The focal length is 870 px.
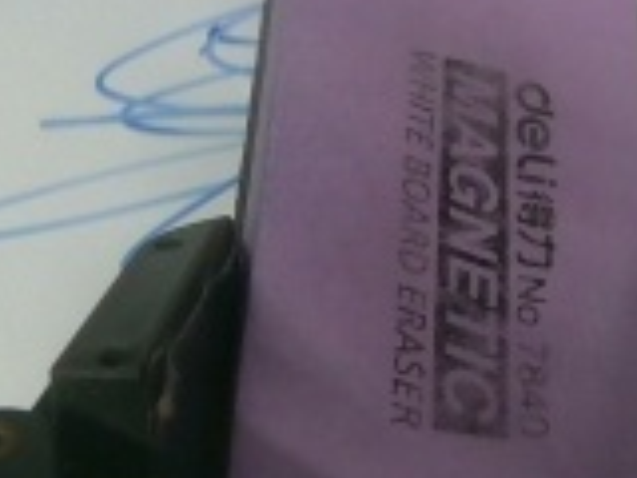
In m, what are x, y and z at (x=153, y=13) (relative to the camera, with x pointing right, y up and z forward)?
(-0.035, 0.048, 0.188)

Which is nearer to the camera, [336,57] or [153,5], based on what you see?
[336,57]

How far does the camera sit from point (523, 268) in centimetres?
9.2

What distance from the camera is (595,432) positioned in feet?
0.284

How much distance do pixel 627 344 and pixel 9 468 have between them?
0.203 feet

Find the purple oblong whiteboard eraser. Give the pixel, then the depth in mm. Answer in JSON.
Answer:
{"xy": [447, 260], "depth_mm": 91}

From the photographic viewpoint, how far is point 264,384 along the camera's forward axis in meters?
0.084

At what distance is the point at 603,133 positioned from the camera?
10.3 cm

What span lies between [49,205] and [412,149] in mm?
98

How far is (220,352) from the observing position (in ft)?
0.280

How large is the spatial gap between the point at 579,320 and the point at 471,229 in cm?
1.5

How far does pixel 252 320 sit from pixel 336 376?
0.033 ft

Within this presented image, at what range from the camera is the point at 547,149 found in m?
0.099

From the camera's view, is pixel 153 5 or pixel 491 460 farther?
pixel 153 5

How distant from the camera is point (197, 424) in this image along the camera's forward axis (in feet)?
0.256

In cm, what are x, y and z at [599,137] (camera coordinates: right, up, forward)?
(3.4, 1.2, 10.2)

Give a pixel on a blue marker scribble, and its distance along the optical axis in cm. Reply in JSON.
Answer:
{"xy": [177, 117], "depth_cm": 17.4}

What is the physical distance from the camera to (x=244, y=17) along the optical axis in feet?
0.599
